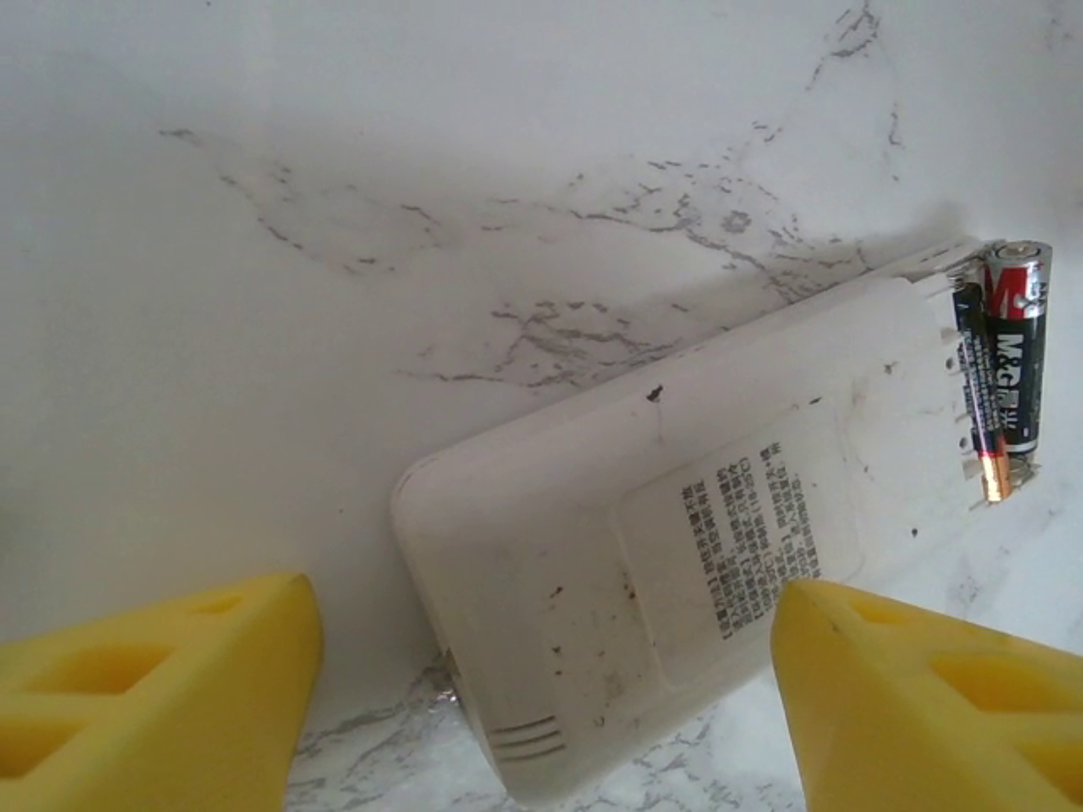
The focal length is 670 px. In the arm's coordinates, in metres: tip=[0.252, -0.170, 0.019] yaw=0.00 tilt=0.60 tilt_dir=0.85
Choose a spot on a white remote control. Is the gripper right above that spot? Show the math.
White remote control: pixel (677, 576)
Where the gripper would land: (546, 609)
Gap right in the picture ≈ 0.018 m
Gap up in the picture ≈ 0.005 m
Picture right, in the arm's axes = (cos(yaw), sin(yaw)) = (cos(0.00), sin(0.00)) = (1.000, 0.000)
Picture up, in the arm's axes = (-sin(yaw), cos(yaw)) = (0.000, 1.000)
Move = gap right × picture right + gap up × picture up = 0.018 × (1.000, 0.000) + 0.005 × (0.000, 1.000) = (0.018, 0.005) m
Goal = tip + move = (0.252, -0.170) + (0.018, 0.005) = (0.270, -0.165) m
Length of the move = √(0.018² + 0.005²) = 0.019 m
Lined up (within 0.02 m)? 0.019 < 0.02, so yes
